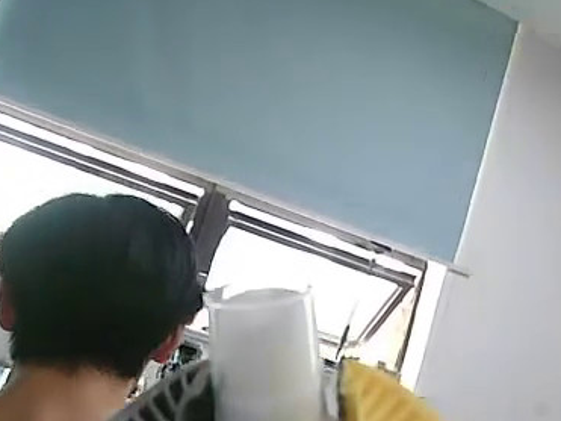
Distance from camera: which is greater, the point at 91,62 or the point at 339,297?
point at 339,297
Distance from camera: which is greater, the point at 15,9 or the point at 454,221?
point at 454,221
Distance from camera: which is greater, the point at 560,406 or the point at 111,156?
point at 560,406
